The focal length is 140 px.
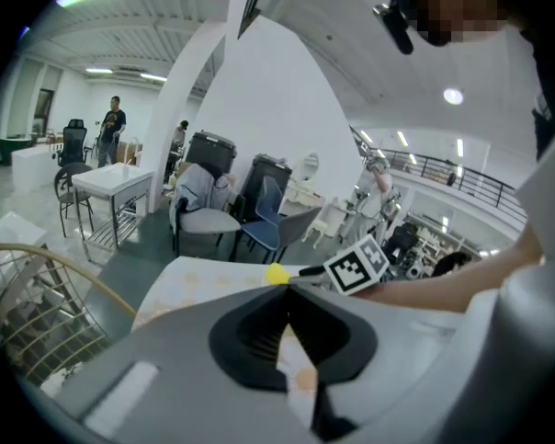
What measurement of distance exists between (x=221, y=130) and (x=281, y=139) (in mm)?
1025

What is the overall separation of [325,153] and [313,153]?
0.332 metres

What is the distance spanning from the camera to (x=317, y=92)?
6.557 feet

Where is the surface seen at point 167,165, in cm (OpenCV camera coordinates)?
(-209.0, -104.0, 213.4)

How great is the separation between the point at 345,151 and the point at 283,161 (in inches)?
83.78

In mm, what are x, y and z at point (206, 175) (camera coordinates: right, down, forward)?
(-585, -379, 1034)

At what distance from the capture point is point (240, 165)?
2.191 metres

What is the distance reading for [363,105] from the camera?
476.5cm

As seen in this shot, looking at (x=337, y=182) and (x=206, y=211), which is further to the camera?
(x=337, y=182)

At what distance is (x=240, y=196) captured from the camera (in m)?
1.109

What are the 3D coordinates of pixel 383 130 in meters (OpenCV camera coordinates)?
(5.473, -4.730, 5.216)

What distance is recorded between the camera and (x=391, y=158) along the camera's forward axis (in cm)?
447.2

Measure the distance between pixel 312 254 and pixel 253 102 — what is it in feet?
8.719

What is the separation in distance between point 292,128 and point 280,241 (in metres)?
2.249

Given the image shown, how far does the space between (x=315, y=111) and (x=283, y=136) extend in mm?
881

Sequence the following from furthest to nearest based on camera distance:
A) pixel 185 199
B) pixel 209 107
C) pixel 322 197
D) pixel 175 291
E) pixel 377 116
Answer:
1. pixel 377 116
2. pixel 322 197
3. pixel 209 107
4. pixel 185 199
5. pixel 175 291

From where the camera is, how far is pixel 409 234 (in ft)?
6.341

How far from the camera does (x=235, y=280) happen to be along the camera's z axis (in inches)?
12.65

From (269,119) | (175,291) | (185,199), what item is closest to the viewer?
(175,291)

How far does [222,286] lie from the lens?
29.1 centimetres

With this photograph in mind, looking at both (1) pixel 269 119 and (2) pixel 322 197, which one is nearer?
(1) pixel 269 119

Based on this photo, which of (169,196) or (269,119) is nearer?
(169,196)

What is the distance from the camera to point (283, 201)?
2542mm
